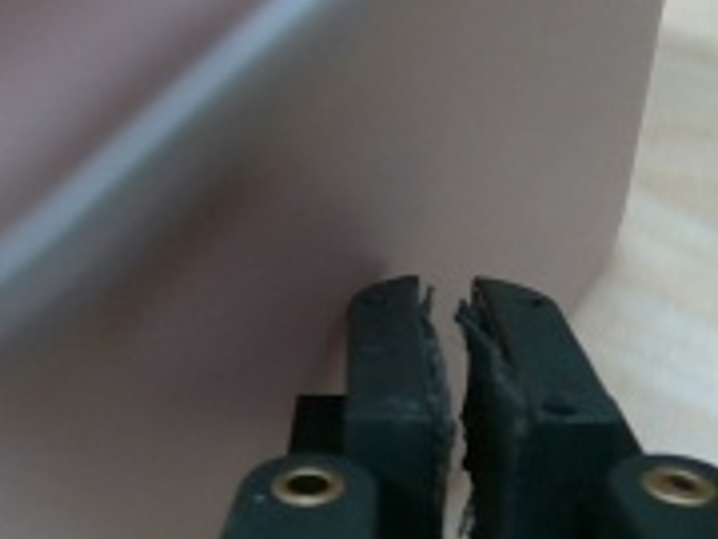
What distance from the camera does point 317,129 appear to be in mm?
80

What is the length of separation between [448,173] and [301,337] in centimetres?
2.8

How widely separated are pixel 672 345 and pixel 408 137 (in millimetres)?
120

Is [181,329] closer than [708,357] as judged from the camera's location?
Yes

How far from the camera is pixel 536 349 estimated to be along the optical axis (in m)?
0.087

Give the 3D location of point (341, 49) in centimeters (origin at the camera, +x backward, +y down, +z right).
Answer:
(-7.8, -1.9, -0.2)

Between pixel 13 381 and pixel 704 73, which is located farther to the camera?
pixel 704 73

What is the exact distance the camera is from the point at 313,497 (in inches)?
2.72

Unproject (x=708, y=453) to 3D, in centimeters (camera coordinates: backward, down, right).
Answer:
(-17.3, 3.7, 7.1)

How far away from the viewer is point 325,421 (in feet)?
0.291

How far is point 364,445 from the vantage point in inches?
2.99

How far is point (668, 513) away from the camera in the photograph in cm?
6.6

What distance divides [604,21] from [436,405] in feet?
0.268

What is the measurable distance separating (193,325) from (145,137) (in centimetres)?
2.0

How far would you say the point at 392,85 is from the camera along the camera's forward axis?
0.086 m

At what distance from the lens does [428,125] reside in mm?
94

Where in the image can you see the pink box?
[125, 117]

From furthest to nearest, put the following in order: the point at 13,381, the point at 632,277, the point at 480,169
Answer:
the point at 632,277
the point at 480,169
the point at 13,381
